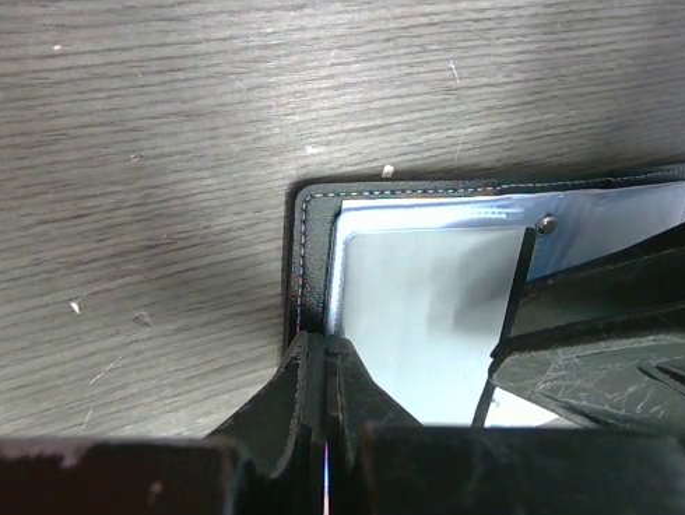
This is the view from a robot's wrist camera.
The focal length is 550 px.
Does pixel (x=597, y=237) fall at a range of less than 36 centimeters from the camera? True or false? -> true
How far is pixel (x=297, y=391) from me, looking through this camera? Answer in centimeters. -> about 9.8 centimeters
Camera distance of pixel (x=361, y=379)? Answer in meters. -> about 0.105 meters
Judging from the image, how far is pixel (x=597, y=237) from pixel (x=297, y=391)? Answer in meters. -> about 0.124 meters
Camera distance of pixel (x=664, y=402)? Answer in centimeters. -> about 13.9 centimeters
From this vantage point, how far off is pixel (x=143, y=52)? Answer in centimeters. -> about 10.5 centimeters
